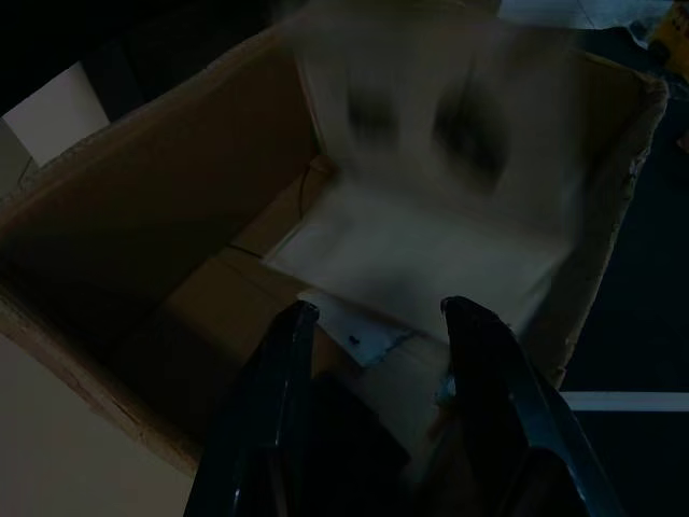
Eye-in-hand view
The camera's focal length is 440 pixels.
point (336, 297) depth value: 370 mm.
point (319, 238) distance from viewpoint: 408 mm.
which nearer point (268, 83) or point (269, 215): Point (268, 83).
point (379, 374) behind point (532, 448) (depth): 260 mm.
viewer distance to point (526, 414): 68 mm.
